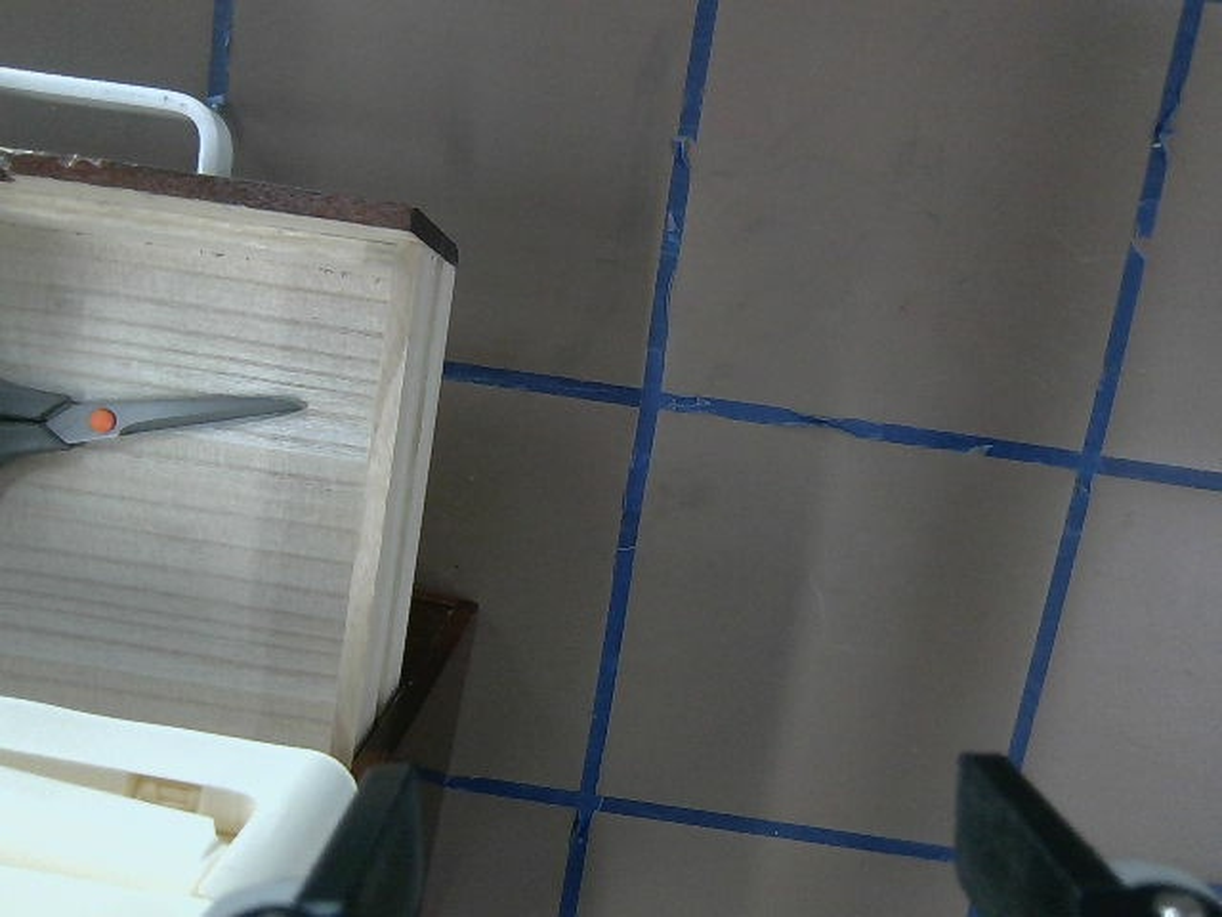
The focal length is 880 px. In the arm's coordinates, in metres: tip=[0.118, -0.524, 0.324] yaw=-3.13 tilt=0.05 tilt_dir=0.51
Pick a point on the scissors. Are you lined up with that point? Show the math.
Scissors: pixel (41, 421)
Going straight down, the gripper lands at: (663, 495)
Gap right in the picture ≈ -0.260 m
Gap up in the picture ≈ 0.053 m
Picture right, in the arm's axes = (cos(yaw), sin(yaw)) = (cos(-3.13), sin(-3.13)) = (-1.000, -0.012)
Picture up, in the arm's axes = (-sin(yaw), cos(yaw)) = (0.012, -1.000)
Move = gap right * picture right + gap up * picture up = -0.260 * (-1.000, -0.012) + 0.053 * (0.012, -1.000) = (0.261, -0.050) m
Target = tip + move = (0.118, -0.524) + (0.261, -0.050) = (0.379, -0.574) m
Length of the move = sqrt(0.261^2 + (-0.050)^2) = 0.266 m
Lined up (within 0.02 m)? 0.266 >= 0.02, so no
